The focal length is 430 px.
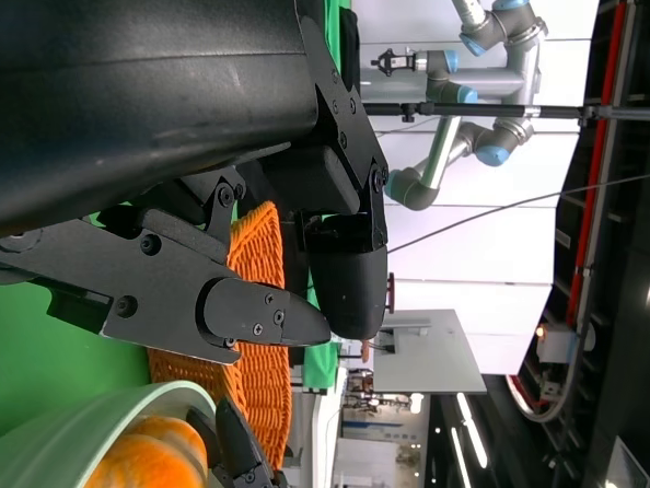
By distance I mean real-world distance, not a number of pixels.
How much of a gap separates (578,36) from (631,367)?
317.4 centimetres

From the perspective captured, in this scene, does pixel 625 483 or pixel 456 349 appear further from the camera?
pixel 625 483

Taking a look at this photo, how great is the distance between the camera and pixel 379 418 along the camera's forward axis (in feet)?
19.510

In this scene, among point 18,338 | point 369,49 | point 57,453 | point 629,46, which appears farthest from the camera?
point 629,46

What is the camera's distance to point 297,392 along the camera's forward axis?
1138 mm

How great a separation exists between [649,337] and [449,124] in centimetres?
326.1

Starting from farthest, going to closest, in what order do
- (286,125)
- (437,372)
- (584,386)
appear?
(584,386)
(437,372)
(286,125)

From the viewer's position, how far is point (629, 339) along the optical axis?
12.206 ft

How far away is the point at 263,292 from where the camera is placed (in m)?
0.125

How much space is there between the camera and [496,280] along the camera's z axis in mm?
2320

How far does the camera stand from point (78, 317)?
89mm

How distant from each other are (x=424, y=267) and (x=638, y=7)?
290.3 centimetres

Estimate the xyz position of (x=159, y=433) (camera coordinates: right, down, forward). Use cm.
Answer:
(-8.4, 9.6, 21.6)

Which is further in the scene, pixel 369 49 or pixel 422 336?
pixel 369 49

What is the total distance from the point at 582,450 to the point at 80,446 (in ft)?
19.224

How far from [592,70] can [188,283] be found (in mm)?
4824

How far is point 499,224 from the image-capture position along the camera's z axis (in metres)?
2.150

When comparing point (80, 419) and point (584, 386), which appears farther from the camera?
point (584, 386)

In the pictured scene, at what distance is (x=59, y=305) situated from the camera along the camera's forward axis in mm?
91

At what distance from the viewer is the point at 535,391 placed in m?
5.489

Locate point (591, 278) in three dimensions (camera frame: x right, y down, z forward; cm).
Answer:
(261.8, 33.9, 414.7)

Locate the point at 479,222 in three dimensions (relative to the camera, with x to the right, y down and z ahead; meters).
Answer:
(0.783, -0.108, 2.156)

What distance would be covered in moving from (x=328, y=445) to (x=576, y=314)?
13.480 feet
